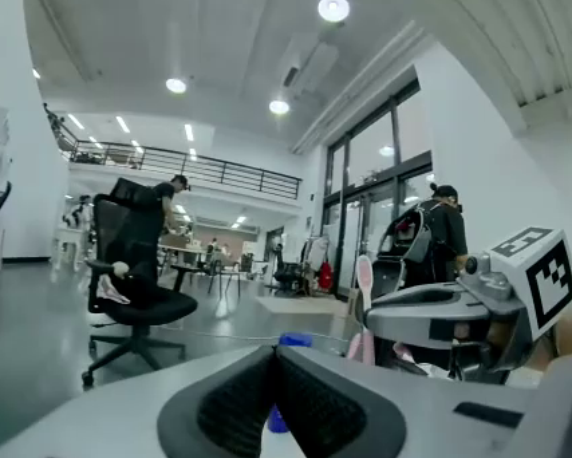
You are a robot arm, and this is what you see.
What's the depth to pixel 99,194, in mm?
around 959mm

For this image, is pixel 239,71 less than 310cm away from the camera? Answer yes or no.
no

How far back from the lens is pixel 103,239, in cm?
around 95.1cm

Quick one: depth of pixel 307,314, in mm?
around 3090mm

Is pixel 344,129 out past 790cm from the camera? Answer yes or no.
no

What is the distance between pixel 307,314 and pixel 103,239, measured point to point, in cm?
around 290.0cm

